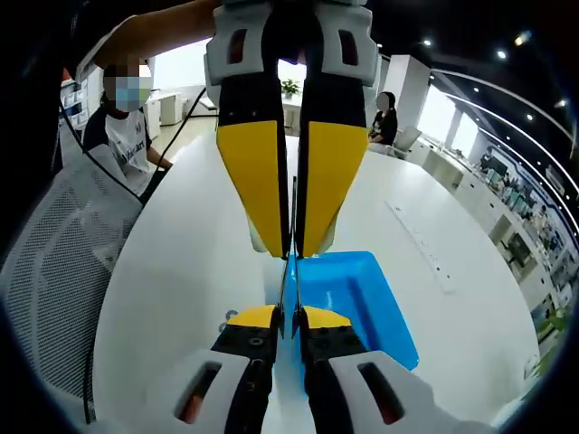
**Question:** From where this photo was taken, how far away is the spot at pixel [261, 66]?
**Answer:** 53 millimetres

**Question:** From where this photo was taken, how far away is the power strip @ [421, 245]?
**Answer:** 357 millimetres

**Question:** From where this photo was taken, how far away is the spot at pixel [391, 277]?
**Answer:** 282 millimetres

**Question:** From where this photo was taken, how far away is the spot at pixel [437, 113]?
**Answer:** 2856 millimetres

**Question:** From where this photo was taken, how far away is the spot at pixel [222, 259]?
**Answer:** 256 millimetres

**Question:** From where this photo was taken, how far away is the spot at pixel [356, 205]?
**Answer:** 427 millimetres

